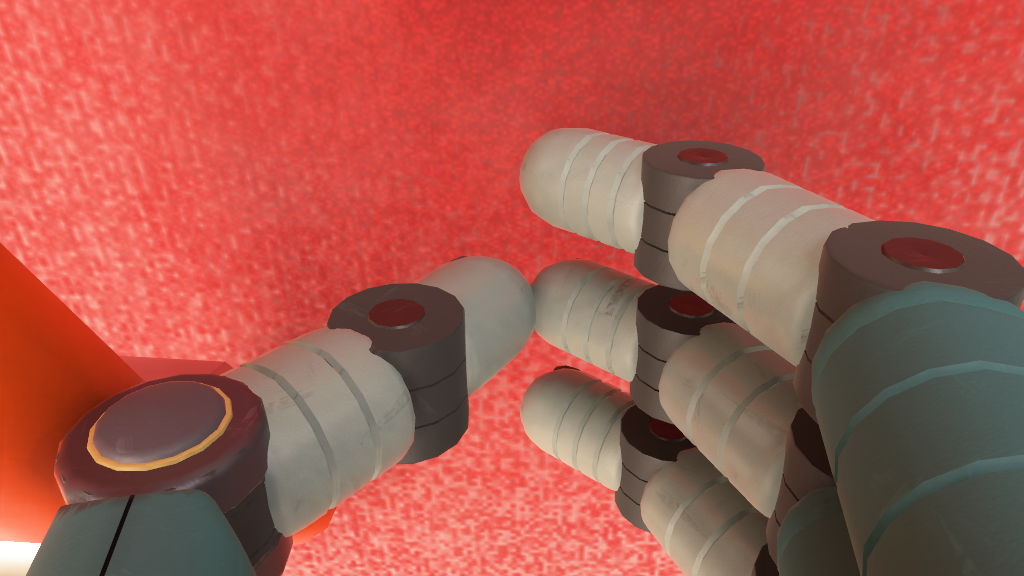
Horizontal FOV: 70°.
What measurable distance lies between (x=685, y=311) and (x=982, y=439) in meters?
0.097

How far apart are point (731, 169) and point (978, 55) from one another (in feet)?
0.470

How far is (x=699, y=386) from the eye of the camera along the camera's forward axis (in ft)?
0.510

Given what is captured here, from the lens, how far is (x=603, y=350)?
0.181m

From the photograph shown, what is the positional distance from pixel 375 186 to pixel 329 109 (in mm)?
31

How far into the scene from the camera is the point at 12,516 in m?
0.136

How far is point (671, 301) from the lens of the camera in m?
0.175

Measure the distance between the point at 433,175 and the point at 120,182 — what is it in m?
0.118

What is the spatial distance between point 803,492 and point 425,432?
8.0 centimetres

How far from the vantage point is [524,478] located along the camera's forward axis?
0.336 metres

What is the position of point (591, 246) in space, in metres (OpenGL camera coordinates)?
(0.030, 0.016, -0.275)

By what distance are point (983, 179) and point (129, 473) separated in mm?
271

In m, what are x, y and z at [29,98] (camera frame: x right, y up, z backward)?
(-0.171, 0.067, -0.258)

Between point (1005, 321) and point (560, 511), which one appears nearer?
point (1005, 321)

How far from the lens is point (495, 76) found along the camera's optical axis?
24.5 cm

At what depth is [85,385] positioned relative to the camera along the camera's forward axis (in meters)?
0.134

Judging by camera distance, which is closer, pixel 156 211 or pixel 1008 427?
pixel 1008 427

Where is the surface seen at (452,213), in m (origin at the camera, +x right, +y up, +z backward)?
(-0.022, 0.028, -0.271)

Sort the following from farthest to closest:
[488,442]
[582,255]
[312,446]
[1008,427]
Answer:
[488,442]
[582,255]
[312,446]
[1008,427]

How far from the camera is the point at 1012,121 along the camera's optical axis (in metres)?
0.242

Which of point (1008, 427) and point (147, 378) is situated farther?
point (147, 378)

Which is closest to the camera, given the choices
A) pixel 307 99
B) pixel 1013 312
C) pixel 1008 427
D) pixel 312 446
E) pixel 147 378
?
pixel 1008 427

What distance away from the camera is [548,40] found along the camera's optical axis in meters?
0.238
